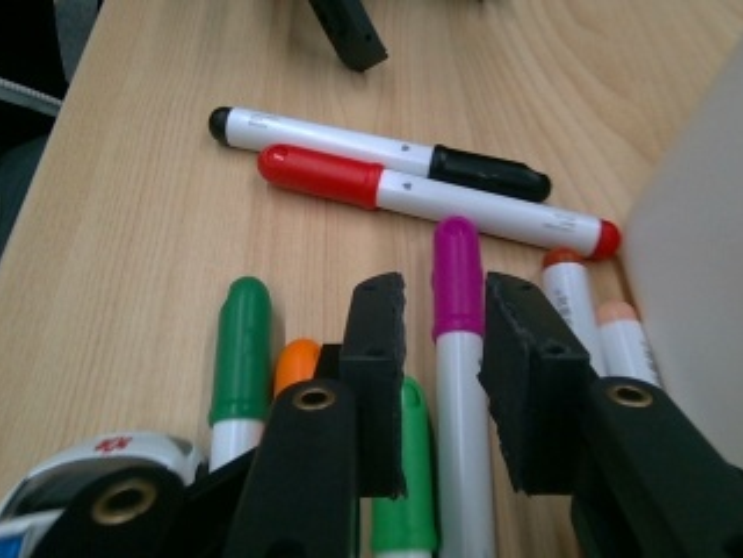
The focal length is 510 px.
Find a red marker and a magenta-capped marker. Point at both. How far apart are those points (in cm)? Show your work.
Red marker: at (307, 170), depth ≈ 18.4 cm
Magenta-capped marker: at (458, 270), depth ≈ 16.5 cm
Gap in the image plane ≈ 6.4 cm
Depth gap = 18.4 − 16.5 = 1.9 cm
Distance = √(gap in the image plane² + depth gap²) = √(6.4² + 1.9²) = 6.7 cm
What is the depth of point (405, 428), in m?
0.138
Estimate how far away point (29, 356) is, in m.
0.154
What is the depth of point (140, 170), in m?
0.195
